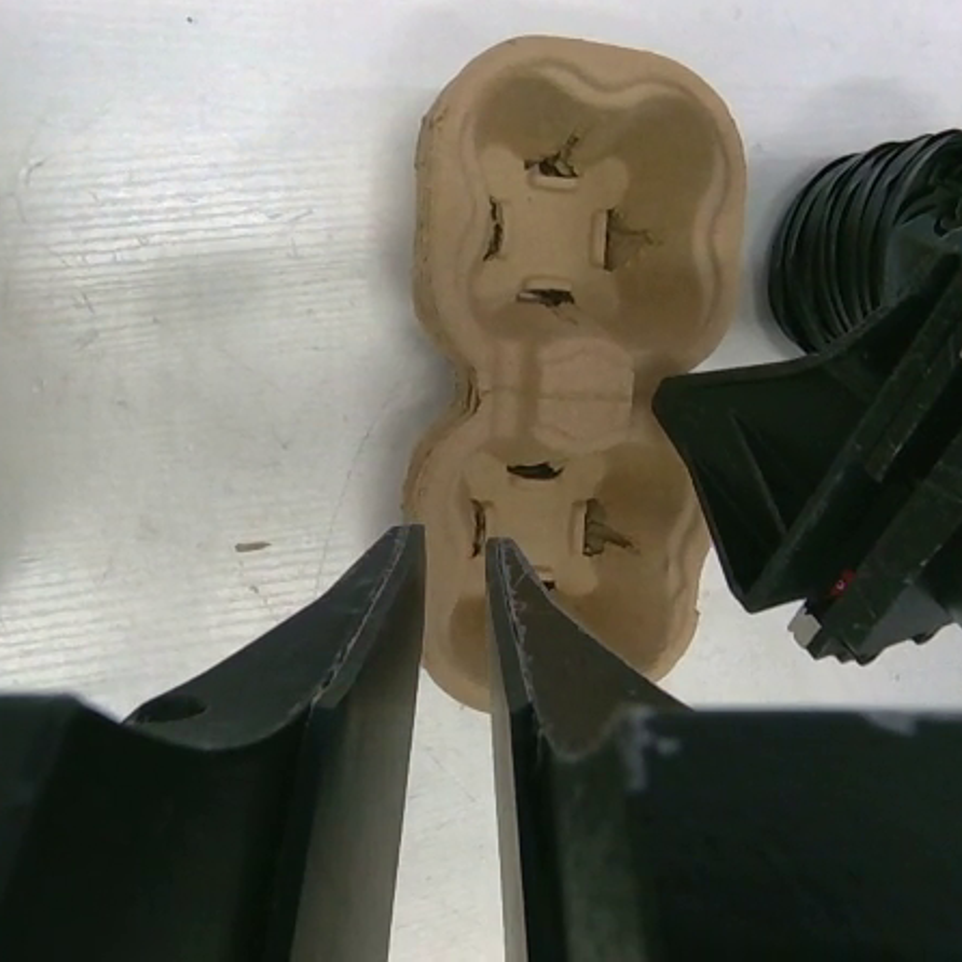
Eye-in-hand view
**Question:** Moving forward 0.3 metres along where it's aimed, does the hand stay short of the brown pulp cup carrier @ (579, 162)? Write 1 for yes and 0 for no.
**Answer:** 0

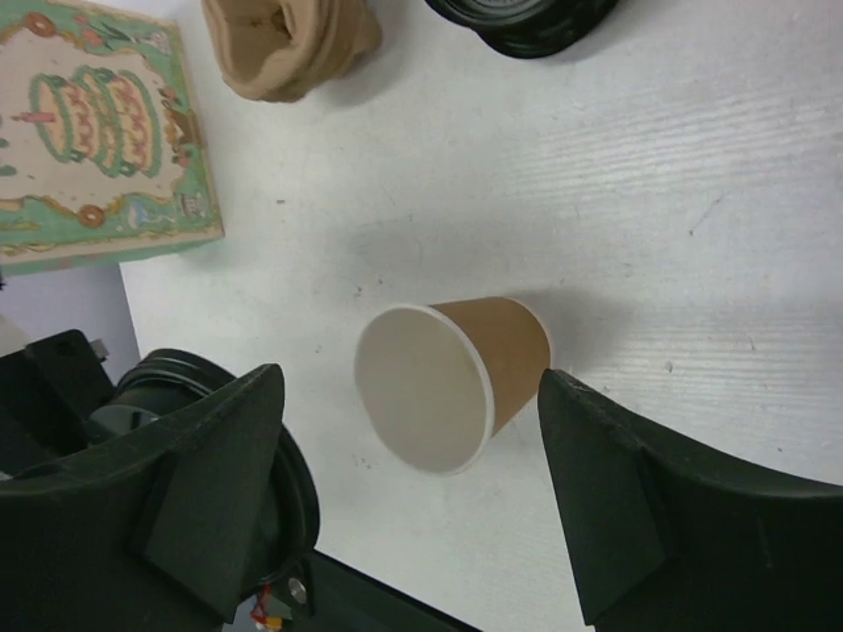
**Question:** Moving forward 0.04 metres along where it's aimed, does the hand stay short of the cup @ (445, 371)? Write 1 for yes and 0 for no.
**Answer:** 1

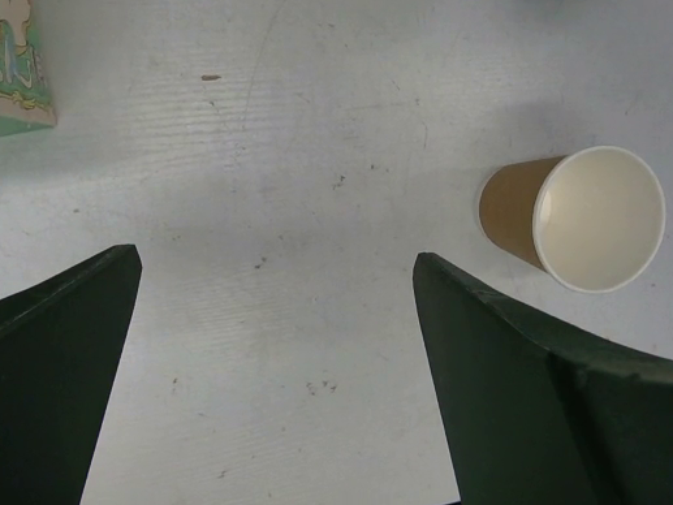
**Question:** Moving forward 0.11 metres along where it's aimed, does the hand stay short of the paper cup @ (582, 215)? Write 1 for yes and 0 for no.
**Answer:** 1

